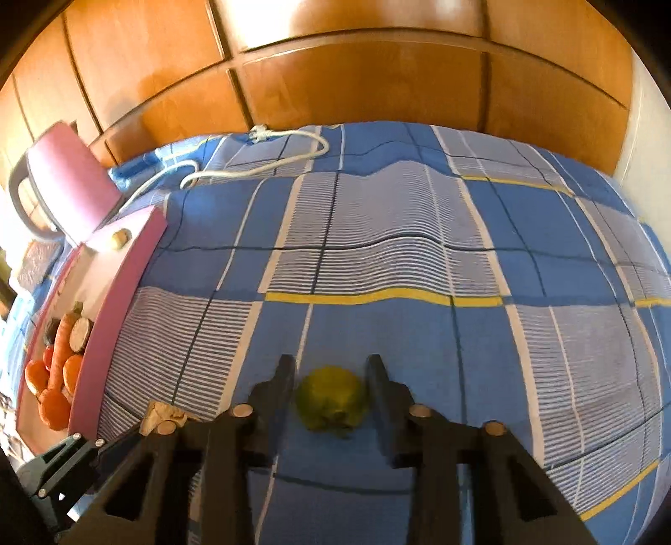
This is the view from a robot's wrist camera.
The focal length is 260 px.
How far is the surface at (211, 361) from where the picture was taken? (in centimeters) Depth: 14.9cm.
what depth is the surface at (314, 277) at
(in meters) Roughly 0.178m.
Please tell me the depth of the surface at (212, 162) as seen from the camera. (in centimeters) The camera is 32.3cm from the surface at (212, 162).
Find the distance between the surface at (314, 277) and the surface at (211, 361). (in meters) ~0.090m
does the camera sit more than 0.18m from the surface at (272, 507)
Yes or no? no
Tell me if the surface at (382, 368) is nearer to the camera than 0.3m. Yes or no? yes
